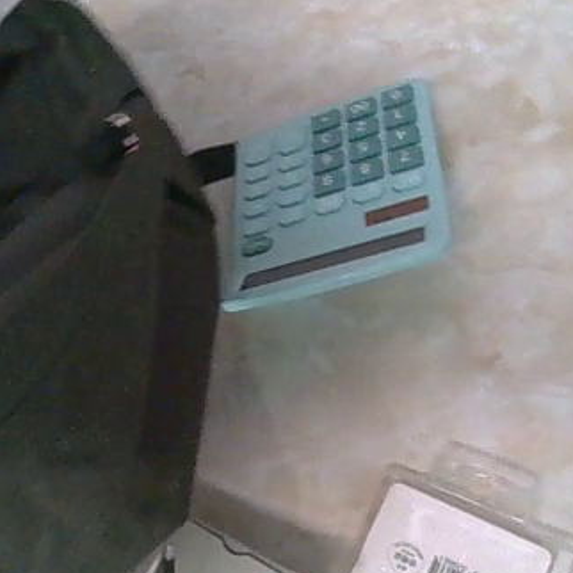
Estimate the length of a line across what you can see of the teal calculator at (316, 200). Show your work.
Physical span ≈ 11.7 cm
Edge pixels: (235, 224), (440, 165)
Apparent span = √((440 − 235)² + (224 − 165)²) = 213 px
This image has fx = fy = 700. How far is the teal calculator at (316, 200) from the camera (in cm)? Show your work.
Distance = focal length × physical span ÷ apparent span = 700 × 11.7 ÷ 213 = 38.5 cm
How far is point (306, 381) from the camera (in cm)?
36.9
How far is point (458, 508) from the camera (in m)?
0.314
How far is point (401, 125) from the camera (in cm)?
38.3
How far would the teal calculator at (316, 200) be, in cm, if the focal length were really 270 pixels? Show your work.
Distance = focal length × physical span ÷ apparent span = 270 × 11.7 ÷ 213 = 14.8 cm
